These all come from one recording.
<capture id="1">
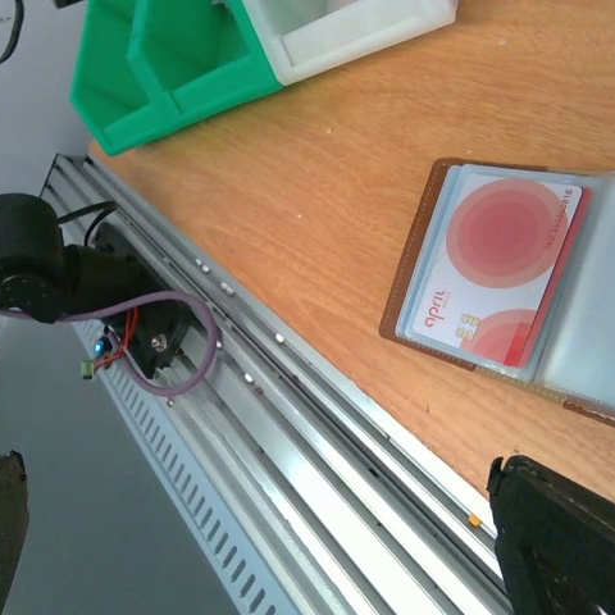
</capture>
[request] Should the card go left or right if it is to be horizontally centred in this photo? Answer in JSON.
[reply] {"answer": "left"}
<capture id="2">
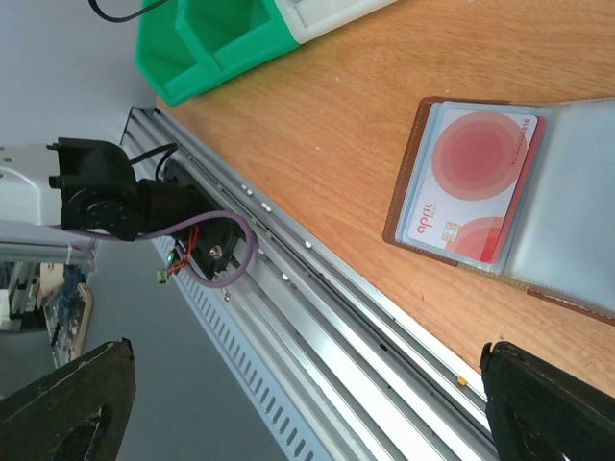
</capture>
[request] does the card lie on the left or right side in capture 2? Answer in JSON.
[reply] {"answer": "right"}
